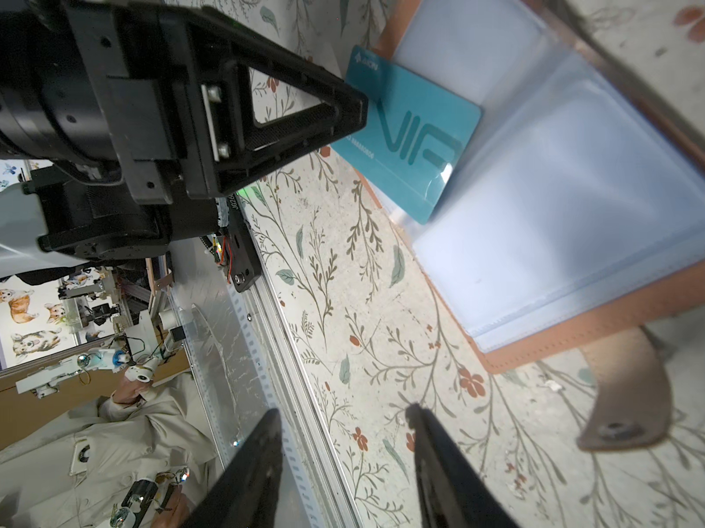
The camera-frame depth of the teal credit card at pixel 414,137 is 146mm.
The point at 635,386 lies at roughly 110mm from the camera.
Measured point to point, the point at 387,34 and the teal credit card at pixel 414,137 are 55mm apart.
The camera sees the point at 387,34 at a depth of 153mm.
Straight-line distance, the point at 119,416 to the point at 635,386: 1129mm.
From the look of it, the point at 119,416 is 849mm from the camera.
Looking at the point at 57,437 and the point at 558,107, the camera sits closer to the point at 558,107.
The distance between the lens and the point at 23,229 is 233mm.
